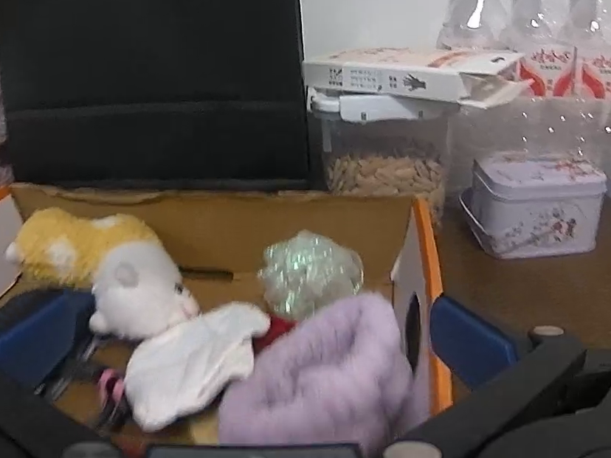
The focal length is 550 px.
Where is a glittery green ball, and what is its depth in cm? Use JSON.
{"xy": [308, 272], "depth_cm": 31.7}
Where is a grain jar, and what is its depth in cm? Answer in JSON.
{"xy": [386, 161], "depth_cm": 42.0}
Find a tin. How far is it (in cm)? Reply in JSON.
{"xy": [536, 206], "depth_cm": 37.8}
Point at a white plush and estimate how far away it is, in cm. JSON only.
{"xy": [141, 287], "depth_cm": 30.6}
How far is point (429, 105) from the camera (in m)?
0.38
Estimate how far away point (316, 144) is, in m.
0.43
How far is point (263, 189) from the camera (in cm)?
41.8
